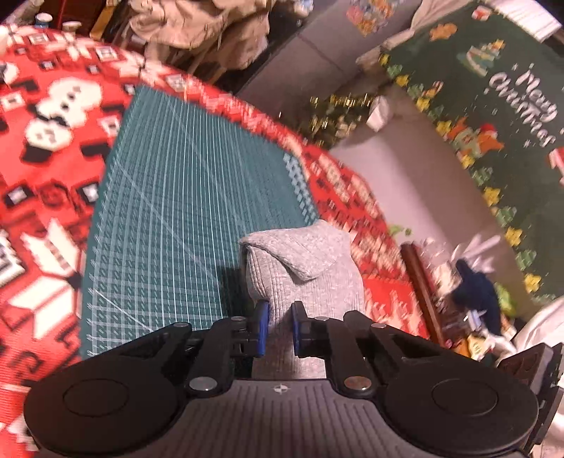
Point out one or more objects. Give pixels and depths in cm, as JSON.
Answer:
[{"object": "grey knit garment", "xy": [310, 278], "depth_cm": 17.8}, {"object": "green cutting mat", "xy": [183, 226], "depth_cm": 21.0}]

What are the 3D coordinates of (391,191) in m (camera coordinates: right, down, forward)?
(0.573, -0.289, 1.261)

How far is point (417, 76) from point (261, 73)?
906mm

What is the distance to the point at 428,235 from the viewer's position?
1.053m

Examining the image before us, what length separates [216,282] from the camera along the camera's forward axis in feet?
0.682

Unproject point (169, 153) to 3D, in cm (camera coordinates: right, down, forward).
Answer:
(-11.0, -9.4, 23.6)

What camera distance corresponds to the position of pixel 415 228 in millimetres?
1118

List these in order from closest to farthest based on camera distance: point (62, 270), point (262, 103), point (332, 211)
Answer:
point (62, 270) < point (332, 211) < point (262, 103)

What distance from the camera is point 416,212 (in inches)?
44.39

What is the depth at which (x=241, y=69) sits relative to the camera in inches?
55.13

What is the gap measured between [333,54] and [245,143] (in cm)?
143.9

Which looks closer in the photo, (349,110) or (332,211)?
(332,211)

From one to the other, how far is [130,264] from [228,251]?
0.300 feet

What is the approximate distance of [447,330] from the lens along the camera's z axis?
68.0 centimetres

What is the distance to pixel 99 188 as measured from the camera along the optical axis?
0.166 metres

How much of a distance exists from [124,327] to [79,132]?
17.3 cm

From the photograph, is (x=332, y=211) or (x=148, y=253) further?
(x=332, y=211)

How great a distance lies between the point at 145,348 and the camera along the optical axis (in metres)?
0.072
